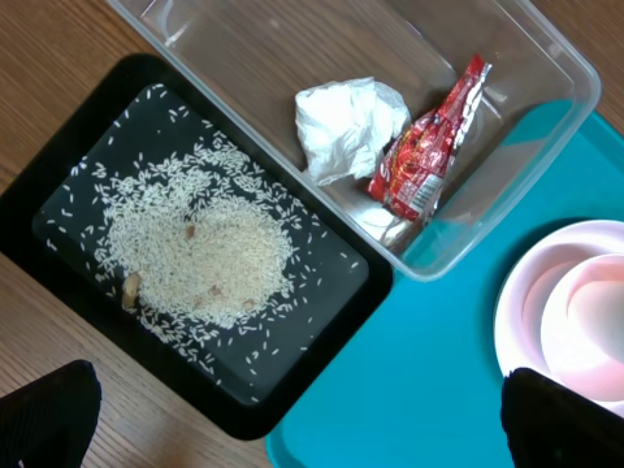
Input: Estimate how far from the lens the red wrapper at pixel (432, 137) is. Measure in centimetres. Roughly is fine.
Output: around 32 cm
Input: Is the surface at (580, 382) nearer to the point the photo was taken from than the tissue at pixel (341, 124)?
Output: no
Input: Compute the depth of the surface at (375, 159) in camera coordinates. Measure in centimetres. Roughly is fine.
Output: around 33 cm
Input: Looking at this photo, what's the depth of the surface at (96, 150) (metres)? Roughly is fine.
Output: around 0.34 m
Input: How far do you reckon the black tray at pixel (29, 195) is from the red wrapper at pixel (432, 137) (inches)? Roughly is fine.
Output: around 12 in
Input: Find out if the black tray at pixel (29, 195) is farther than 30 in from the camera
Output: no
